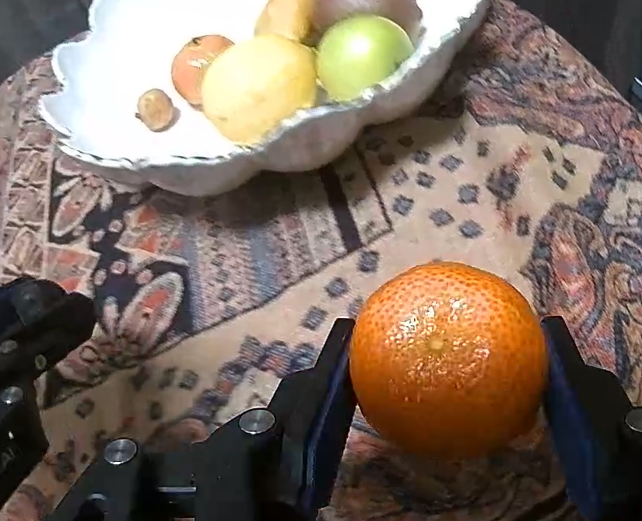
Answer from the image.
<question>Please give distance of pixel (481,162) from the orange seen at (450,358). Measure in inches. Reply in plain English.</question>
<answer>Just about 5.9 inches.</answer>
<question>Given the orange seen at (450,358) and pixel (394,456), return the one closer to the camera. Reply in plain English.</question>
<answer>Should be the orange seen at (450,358).</answer>
<question>depth from camera for pixel (292,20)
Measure in inches. Reply in plain English.</question>
<answer>About 10.1 inches.</answer>
<question>dist pixel (550,459) to pixel (394,456) in inches? Reply in plain English.</question>
<answer>Approximately 2.2 inches.</answer>
<question>I'm trying to tell which is farther from the camera, pixel (370,401) or pixel (550,459). Reply in plain English.</question>
<answer>Looks like pixel (550,459).</answer>
